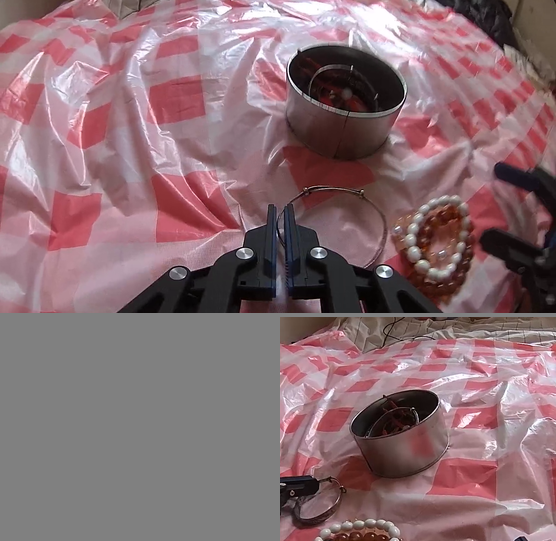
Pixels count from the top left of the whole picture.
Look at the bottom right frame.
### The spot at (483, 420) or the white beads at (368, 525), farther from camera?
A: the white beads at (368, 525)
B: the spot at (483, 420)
B

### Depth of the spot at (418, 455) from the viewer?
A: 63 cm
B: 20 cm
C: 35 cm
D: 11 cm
B

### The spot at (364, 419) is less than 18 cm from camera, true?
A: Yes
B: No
B

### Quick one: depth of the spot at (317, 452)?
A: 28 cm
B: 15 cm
A

